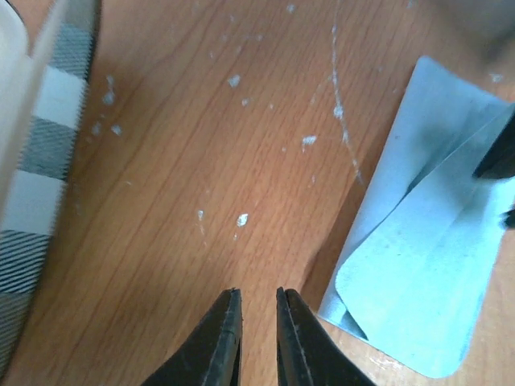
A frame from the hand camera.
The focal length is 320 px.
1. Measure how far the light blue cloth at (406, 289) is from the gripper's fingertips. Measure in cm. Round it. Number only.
7
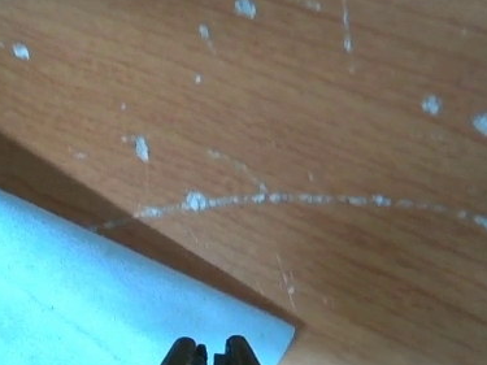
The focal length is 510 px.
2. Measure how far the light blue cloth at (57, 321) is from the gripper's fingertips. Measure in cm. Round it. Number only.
7
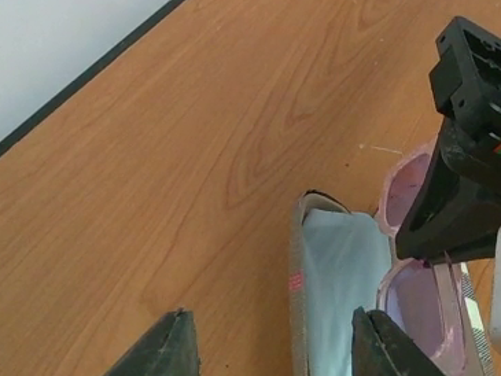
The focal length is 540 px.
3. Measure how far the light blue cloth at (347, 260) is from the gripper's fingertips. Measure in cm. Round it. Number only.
24
